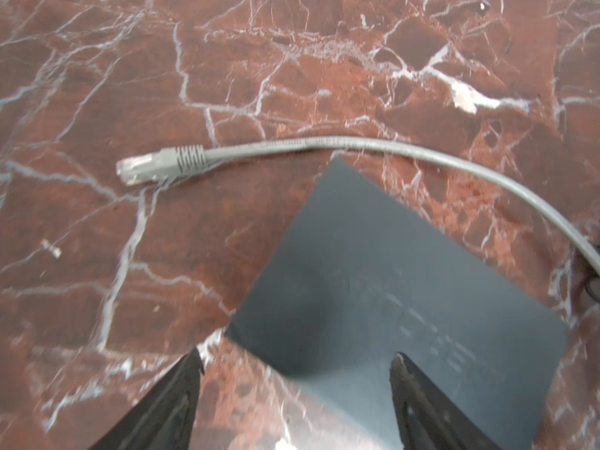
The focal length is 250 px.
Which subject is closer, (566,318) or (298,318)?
(298,318)

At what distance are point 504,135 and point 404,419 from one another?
0.648ft

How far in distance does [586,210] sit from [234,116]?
258 mm

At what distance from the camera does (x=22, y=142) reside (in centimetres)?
13.9

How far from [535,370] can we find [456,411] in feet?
0.366

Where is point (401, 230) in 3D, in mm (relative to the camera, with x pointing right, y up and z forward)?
(55, -3, 138)

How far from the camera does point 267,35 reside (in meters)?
0.173

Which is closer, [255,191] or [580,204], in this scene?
[255,191]

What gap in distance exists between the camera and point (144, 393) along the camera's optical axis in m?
0.129

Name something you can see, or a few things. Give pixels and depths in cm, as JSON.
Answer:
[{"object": "plug", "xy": [154, 167], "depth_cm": 13.2}, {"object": "dark grey switch", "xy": [396, 297], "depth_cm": 13.1}]

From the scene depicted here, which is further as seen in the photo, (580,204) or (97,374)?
(580,204)

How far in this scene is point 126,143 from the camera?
5.82 inches

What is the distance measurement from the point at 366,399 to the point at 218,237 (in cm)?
10.9

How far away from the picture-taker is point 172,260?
142mm

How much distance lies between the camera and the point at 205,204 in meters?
0.149

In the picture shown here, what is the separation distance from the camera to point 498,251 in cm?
17.3

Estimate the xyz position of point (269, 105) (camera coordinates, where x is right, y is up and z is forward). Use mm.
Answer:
(-20, 73, 165)

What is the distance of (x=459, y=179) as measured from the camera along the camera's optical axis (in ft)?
0.582
